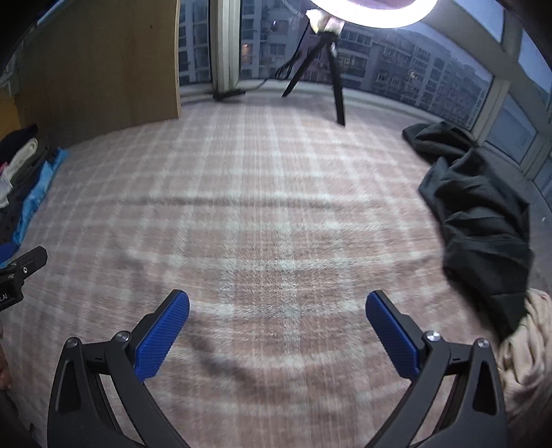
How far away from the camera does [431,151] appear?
0.904 ft

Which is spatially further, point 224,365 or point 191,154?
point 191,154

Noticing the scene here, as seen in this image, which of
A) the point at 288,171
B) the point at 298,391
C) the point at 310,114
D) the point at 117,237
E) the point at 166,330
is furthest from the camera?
the point at 310,114

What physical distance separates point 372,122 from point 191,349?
0.455 metres

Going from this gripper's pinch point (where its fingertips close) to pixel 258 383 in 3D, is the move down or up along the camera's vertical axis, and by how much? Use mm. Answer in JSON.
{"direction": "down", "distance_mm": 64}

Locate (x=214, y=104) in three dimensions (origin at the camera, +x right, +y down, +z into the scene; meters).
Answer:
(-0.123, -0.251, 0.355)

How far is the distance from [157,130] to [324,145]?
0.917ft

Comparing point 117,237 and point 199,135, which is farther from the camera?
point 199,135

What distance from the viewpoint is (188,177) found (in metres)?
0.224

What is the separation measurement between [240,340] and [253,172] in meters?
0.176

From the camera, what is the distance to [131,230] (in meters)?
0.174

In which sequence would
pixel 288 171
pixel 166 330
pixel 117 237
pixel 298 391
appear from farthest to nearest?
1. pixel 288 171
2. pixel 117 237
3. pixel 298 391
4. pixel 166 330

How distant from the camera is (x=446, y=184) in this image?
0.642ft

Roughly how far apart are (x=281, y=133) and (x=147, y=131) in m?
0.241

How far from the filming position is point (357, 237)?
0.616 ft

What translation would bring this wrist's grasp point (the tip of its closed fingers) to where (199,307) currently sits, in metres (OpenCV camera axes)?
(-0.057, 0.020, 0.011)

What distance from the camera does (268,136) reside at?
0.286m

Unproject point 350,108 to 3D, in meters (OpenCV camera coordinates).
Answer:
(0.161, -0.267, 0.386)

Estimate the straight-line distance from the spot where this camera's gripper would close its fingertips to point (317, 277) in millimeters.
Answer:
45

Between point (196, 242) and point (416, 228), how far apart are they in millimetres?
227

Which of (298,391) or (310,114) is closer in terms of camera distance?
(298,391)

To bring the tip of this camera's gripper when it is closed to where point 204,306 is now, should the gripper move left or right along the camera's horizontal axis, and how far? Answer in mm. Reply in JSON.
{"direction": "left", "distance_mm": 54}

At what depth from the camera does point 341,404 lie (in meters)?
0.103

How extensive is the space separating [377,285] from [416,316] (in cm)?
4.9

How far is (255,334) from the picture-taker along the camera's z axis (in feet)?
0.437

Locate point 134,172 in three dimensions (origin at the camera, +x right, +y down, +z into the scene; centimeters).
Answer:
(-18.8, -7.7, 22.6)

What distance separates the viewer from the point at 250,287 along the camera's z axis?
0.154 meters
